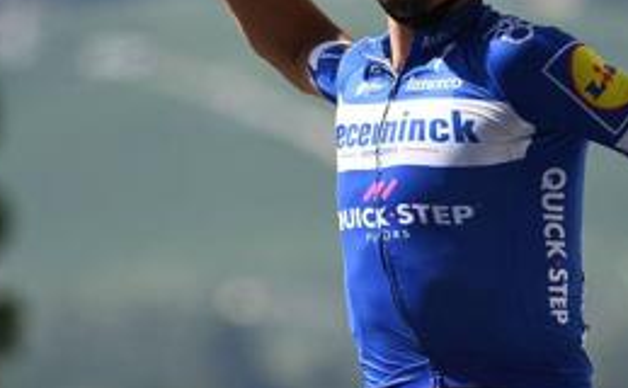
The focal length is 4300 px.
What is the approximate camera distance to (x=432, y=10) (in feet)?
38.0

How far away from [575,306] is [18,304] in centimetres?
5162

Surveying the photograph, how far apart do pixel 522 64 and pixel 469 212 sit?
1.38 feet

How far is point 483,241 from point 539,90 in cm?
43

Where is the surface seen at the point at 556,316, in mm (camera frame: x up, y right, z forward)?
(-326, 645, 11447)

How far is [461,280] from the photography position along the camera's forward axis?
1139cm

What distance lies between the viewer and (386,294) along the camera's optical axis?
11.5 metres

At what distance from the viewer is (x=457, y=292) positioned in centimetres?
1140

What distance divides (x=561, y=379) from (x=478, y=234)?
0.47m

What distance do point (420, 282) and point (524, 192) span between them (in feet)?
1.20

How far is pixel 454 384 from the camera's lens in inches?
454

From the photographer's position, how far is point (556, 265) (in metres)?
11.4

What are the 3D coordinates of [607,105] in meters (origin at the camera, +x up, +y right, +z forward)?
(0.23, 0.76, 11.21)

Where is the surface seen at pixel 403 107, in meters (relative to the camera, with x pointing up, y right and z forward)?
(0.23, 0.24, 11.55)

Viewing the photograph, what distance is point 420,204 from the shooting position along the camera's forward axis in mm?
11431

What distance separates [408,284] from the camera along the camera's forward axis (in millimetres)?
11469

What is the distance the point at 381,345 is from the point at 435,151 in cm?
59

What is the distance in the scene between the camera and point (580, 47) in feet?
37.1
